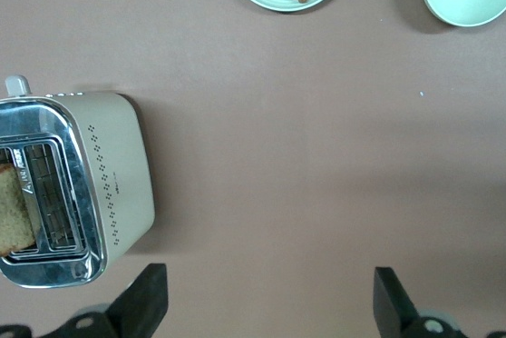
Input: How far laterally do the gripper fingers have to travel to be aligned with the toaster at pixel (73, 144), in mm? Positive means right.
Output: -256
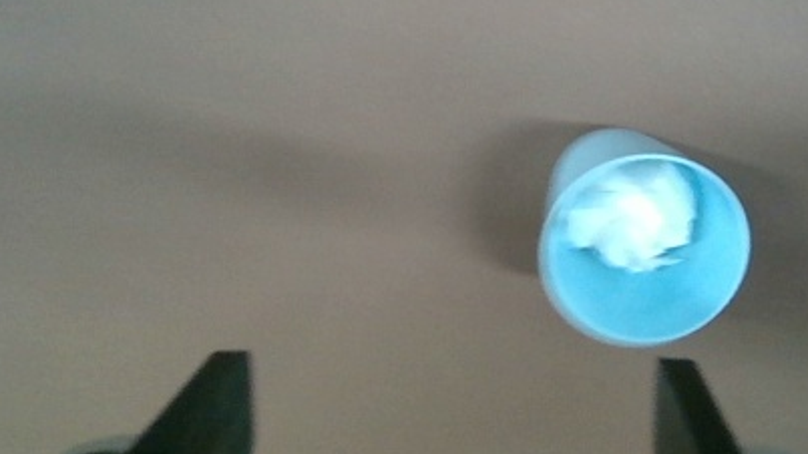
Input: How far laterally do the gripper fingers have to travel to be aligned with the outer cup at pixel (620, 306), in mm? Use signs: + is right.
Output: 56
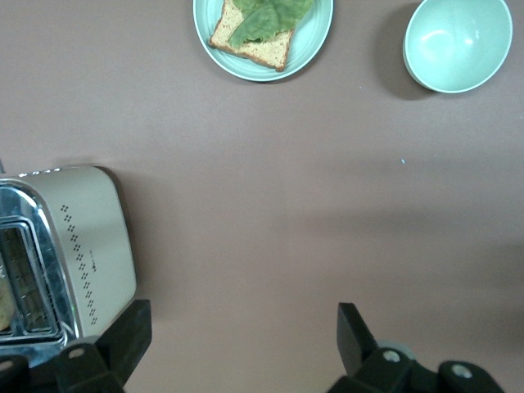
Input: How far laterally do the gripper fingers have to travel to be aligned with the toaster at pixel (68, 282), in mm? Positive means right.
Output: -230
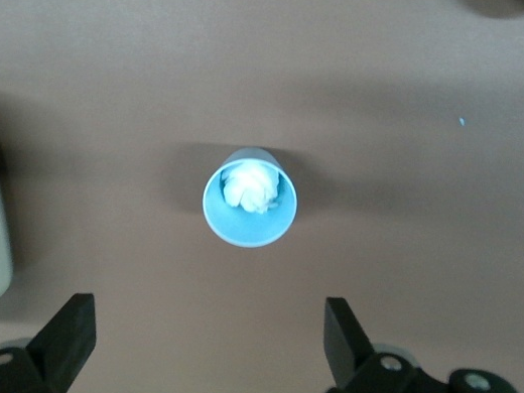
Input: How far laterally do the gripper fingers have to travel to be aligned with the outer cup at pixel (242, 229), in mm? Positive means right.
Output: 17
